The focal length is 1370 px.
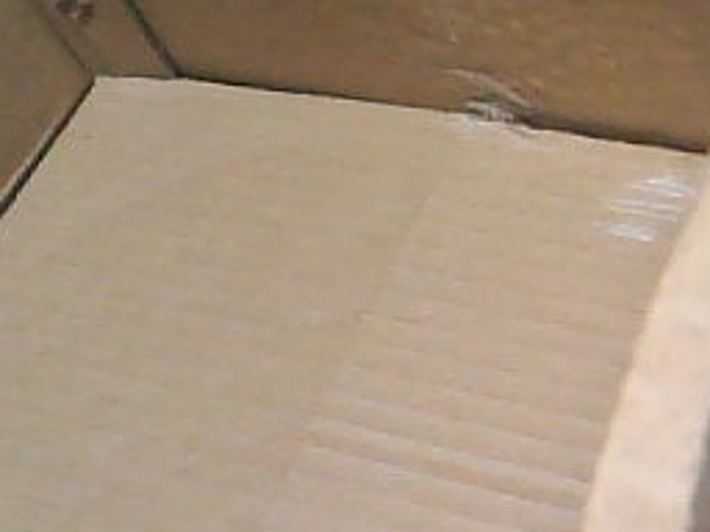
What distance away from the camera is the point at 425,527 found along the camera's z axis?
30.7 cm

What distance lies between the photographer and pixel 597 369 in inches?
12.60

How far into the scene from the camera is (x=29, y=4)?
43.0 centimetres

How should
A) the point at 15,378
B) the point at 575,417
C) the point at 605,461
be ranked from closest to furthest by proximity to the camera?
the point at 605,461
the point at 575,417
the point at 15,378

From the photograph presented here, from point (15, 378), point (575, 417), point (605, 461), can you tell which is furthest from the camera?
point (15, 378)

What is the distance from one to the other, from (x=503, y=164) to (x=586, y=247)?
1.54 inches

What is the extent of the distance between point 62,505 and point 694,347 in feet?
0.91

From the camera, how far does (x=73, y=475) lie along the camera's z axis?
1.174 ft

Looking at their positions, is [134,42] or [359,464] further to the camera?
[134,42]

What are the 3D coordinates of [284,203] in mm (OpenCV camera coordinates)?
(-19, -17, 390)

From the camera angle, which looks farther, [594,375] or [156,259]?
[156,259]

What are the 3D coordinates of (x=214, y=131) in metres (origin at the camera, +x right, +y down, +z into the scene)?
(-0.041, -0.040, 0.420)

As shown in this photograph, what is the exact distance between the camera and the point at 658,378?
97 mm

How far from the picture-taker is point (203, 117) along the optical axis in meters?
0.42

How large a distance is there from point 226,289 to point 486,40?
9.8 centimetres

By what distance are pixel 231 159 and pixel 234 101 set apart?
0.081 ft

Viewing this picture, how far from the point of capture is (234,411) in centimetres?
35.3

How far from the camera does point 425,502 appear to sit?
31.3 centimetres

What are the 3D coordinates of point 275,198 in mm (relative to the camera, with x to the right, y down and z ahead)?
(-22, -19, 393)

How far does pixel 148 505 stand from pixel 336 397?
2.03 inches

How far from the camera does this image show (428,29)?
361mm

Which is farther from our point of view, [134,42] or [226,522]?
[134,42]

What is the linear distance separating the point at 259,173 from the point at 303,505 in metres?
0.11
